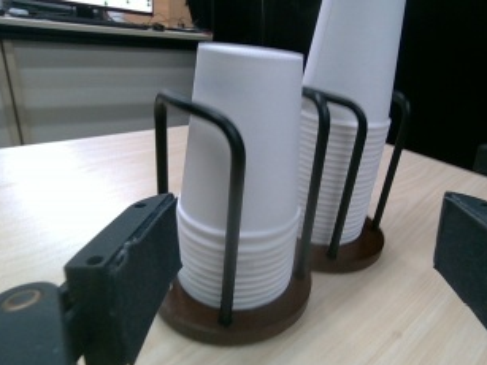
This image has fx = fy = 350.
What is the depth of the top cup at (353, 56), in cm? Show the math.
Real span ~ 5.8 cm
Endpoints: (310, 50), (395, 63)
Apparent span = sqrt((395 - 310)**2 + (63 - 50)**2) = 86 px
Distance from the camera = focal length * real span / apparent span = 350 * 5.8 / 86 = 23.6 cm
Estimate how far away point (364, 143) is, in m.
0.221
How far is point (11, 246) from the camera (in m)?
0.247
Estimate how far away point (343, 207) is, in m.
0.243
